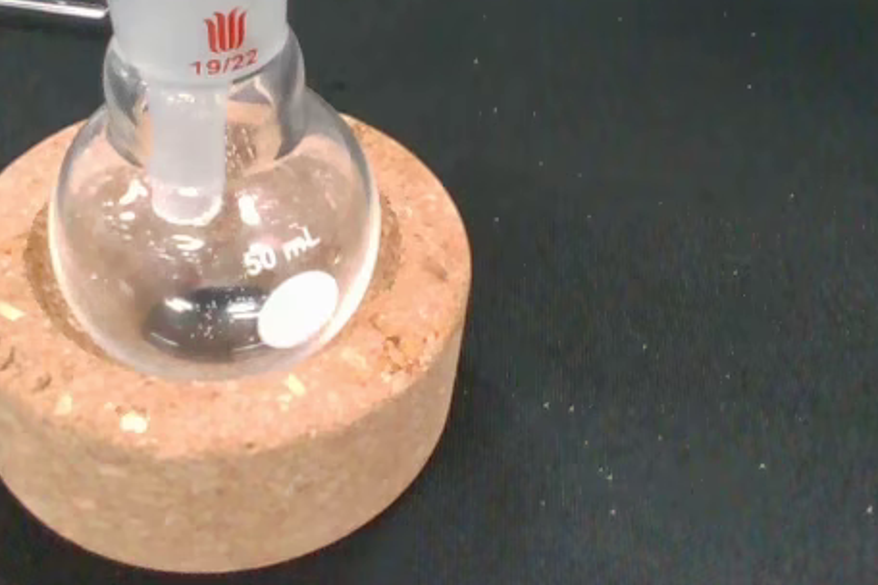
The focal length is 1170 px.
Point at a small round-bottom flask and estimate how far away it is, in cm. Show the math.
Pixel: (226, 287)
Endpoints: (165, 377), (278, 31)
Size in the image = √((278 - 165)² + (377 - 31)²) = 364 px
True size ≈ 5.1 cm
Depth = focal length · true size / size in the image = 1170 · 5.1 / 364 = 16.4 cm
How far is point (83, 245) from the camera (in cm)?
16.7
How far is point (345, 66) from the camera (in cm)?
27.5
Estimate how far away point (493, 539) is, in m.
0.180
